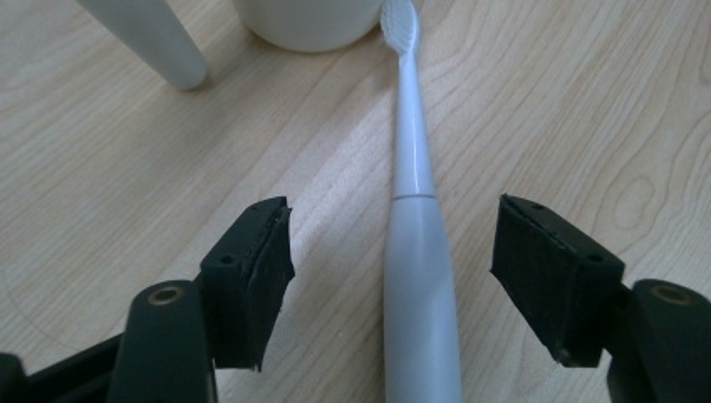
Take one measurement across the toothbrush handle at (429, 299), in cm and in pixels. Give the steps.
Actual size ≈ 2.4 cm
Edges: (384, 301), (455, 299)
Size in the image = √((455 − 384)² + (301 − 299)²) = 71 px
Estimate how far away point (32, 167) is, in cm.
14.2
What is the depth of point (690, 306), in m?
0.061
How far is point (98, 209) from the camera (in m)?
0.140
